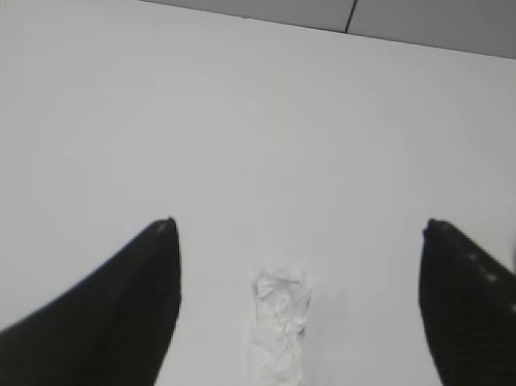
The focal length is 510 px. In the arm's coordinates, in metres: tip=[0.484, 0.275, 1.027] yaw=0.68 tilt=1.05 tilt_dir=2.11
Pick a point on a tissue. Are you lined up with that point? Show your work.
Tissue: at (280, 319)
Where the gripper would land if lowered vertically: below the picture
Error right in the picture ≈ 0.049 m
Error up in the picture ≈ 0.067 m
Picture right, in the arm's axes = (cos(yaw), sin(yaw)) = (cos(0.68), sin(0.68)) = (0.778, 0.629)
Picture up, in the arm's axes = (-sin(yaw), cos(yaw)) = (-0.629, 0.778)
Move = error right · picture right + error up · picture up = 0.049 · (0.778, 0.629) + 0.067 · (-0.629, 0.778) = (-0.004, 0.083) m
Target = tip + move = (0.484, 0.275) + (-0.004, 0.083) = (0.480, 0.358) m
Distance to move = √((-0.004)² + 0.083²) = 0.083 m
Lined up (within 0.02 m)? 0.083 ≥ 0.02, so no
